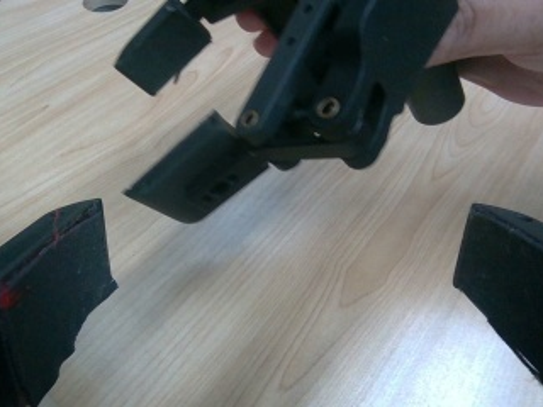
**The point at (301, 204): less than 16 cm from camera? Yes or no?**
No

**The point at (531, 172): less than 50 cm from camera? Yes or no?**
Yes

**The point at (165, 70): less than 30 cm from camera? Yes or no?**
Yes

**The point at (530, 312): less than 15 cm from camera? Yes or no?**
Yes

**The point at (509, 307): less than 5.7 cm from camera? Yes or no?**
No

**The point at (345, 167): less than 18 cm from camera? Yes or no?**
No

